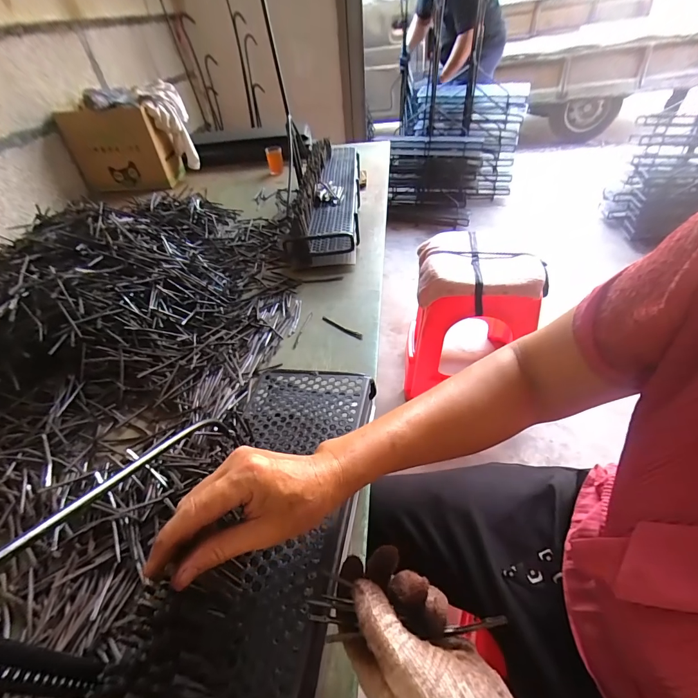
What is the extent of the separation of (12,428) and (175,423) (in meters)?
0.239

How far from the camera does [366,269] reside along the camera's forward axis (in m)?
0.799

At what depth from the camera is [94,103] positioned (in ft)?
3.727

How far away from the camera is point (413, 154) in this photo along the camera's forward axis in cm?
231.8

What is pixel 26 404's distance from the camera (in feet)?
1.766

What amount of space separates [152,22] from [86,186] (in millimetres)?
907

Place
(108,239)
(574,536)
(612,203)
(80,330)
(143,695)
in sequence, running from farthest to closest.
(612,203)
(108,239)
(80,330)
(574,536)
(143,695)

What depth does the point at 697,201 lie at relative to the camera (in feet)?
6.524

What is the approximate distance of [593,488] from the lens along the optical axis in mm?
368

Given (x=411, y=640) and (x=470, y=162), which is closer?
(x=411, y=640)

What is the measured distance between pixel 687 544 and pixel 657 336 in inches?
4.80

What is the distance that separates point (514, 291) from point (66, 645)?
40.47 inches

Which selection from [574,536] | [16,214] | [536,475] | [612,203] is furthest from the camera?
[612,203]

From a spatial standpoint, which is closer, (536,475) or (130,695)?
(130,695)

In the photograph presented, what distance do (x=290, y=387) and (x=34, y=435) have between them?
0.380 meters

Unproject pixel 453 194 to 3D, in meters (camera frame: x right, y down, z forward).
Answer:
(0.721, -1.063, 2.538)

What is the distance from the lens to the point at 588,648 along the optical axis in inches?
11.56

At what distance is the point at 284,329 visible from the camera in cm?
65.6

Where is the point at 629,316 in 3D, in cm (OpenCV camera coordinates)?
(18.9, -2.2, 24.5)

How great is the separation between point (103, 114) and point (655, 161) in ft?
8.746

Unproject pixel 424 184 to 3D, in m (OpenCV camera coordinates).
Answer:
(0.511, -1.113, 2.491)

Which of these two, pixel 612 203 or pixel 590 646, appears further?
pixel 612 203

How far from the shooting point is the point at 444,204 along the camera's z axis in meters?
2.530
